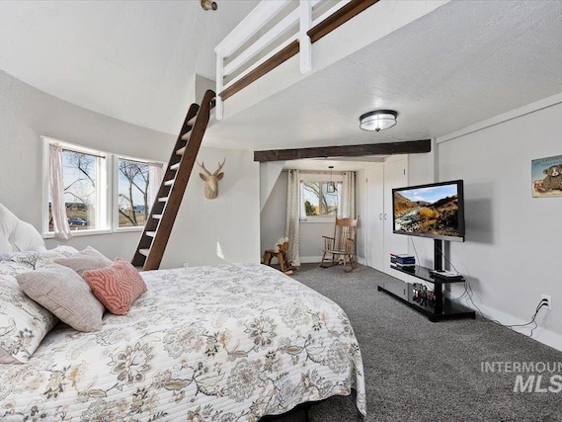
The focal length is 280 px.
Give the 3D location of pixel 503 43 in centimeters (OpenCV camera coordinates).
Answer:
(125, -94, 156)

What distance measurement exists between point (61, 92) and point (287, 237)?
4097mm

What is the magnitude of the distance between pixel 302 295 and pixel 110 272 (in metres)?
1.09

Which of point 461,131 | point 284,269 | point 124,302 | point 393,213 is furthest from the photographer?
point 284,269

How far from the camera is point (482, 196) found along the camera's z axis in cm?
308

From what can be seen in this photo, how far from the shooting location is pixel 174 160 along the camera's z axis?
10.6 ft

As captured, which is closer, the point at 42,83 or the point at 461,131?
the point at 42,83

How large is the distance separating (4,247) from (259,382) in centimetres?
185

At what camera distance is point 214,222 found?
13.9 ft

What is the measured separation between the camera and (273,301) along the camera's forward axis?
61.8 inches

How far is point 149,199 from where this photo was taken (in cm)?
387

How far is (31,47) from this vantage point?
83.2 inches

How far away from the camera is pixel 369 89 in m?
2.14

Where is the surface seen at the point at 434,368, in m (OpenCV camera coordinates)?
(1.12, 1.15, 2.05)

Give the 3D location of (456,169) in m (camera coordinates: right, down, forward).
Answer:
(2.17, -0.51, 3.45)

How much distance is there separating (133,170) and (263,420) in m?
3.31

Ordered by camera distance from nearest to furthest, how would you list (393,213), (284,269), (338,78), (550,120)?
(338,78)
(550,120)
(393,213)
(284,269)

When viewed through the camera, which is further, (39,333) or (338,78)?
(338,78)

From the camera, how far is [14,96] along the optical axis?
89.5 inches

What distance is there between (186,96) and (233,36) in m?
1.09

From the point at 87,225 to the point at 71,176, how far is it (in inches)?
21.8

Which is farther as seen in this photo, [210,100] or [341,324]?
[210,100]

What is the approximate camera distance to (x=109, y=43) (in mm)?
2335
